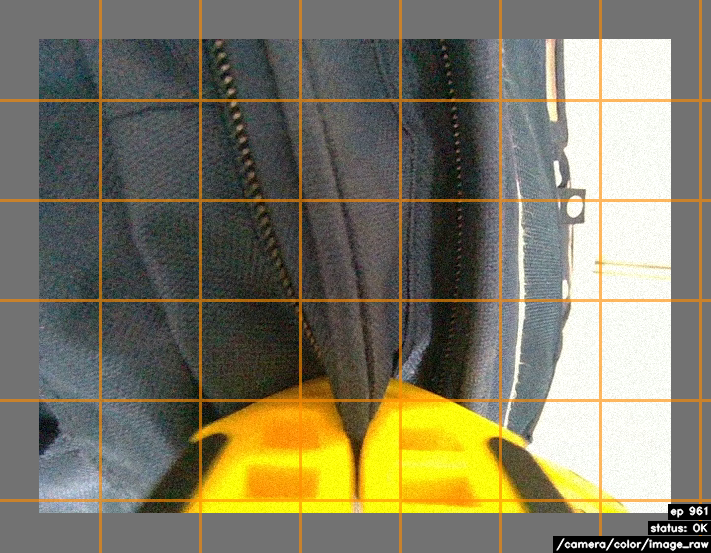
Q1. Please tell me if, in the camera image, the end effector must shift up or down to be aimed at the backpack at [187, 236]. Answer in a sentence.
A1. In this camera frame, the fingers aim at the backpack at [187, 236] once they move up.

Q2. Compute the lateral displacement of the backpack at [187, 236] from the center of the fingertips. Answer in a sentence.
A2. Measured sideways from the fingers, the position of the backpack at [187, 236] is 0.033 metres to the left.

